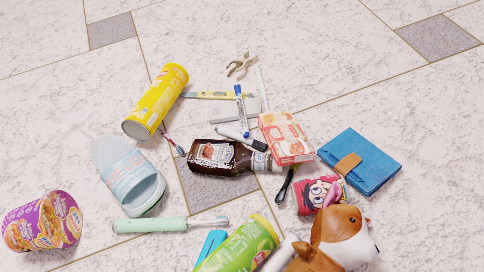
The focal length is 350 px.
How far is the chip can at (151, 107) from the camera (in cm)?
81.5
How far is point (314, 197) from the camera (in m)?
0.597
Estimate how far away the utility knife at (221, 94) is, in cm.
85.8
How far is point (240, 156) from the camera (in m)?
0.695
